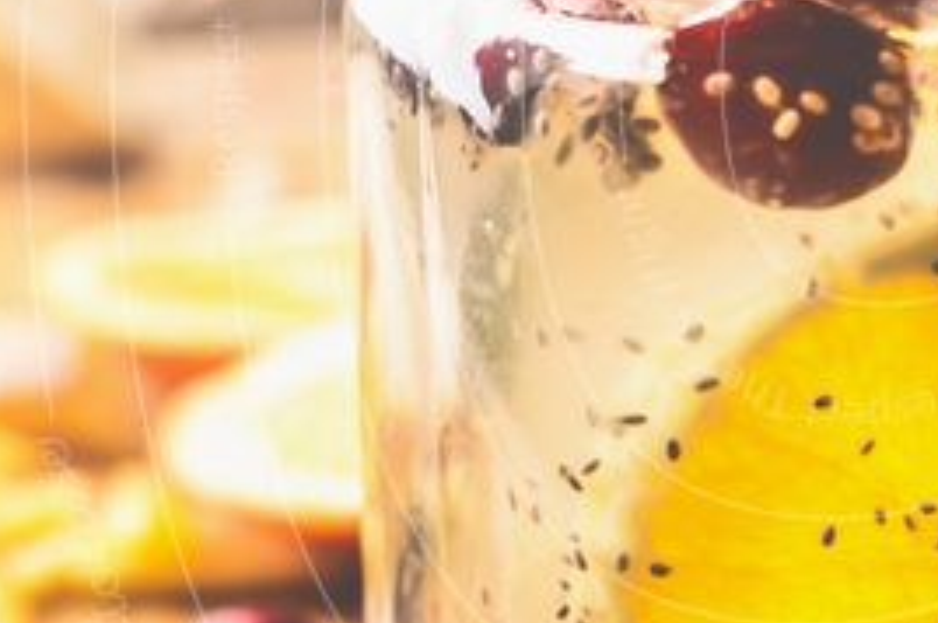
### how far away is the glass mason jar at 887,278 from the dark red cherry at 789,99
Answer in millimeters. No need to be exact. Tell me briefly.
Close to 18 millimetres.

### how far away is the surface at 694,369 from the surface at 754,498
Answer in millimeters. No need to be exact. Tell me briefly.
Close to 11 millimetres.

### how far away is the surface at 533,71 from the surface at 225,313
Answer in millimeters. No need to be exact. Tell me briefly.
Close to 136 millimetres.

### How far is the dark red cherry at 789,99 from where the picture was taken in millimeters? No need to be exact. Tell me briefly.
Estimated at 391 millimetres.

